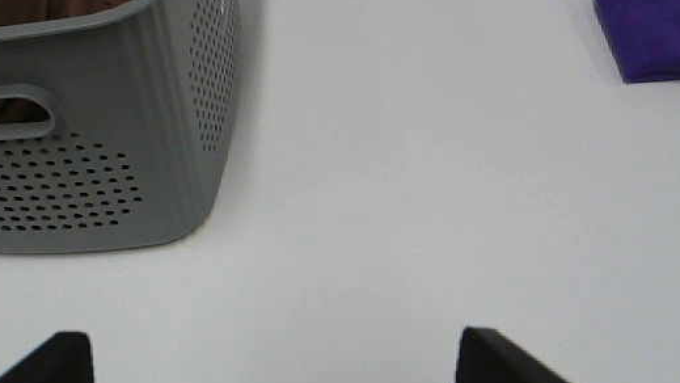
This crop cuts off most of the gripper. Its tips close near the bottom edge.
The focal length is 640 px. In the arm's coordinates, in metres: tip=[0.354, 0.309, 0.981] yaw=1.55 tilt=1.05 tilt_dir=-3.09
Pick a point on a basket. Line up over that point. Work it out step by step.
Basket: at (79, 171)
Going straight down, the gripper lands: below the image
Error right in the image: about -0.132 m
Error up in the image: about 0.209 m
Image right, in the arm's axes = (cos(yaw), sin(yaw)) = (cos(1.55), sin(1.55)) = (0.021, 1.000)
Image up, in the arm's axes = (-sin(yaw), cos(yaw)) = (-1.000, 0.021)
Move = error right * image right + error up * image up = -0.132 * (0.021, 1.000) + 0.209 * (-1.000, 0.021) = (-0.212, -0.128) m
New position = tip + move = (0.354, 0.309) + (-0.212, -0.128) = (0.142, 0.181) m
Distance to move = sqrt((-0.212)^2 + (-0.128)^2) = 0.248 m
Lined up already (within 0.02 m)? 0.248 >= 0.02, so no
